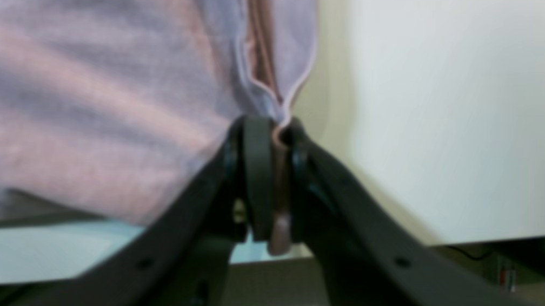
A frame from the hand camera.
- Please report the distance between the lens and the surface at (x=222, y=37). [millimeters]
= 112
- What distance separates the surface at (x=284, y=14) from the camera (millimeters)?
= 108
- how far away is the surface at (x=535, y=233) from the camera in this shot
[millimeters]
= 128
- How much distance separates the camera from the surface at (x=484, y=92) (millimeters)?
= 120
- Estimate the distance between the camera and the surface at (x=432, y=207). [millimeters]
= 125
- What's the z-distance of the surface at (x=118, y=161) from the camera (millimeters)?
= 115
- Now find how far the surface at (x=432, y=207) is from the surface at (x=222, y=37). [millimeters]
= 110
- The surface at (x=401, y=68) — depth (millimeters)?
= 117
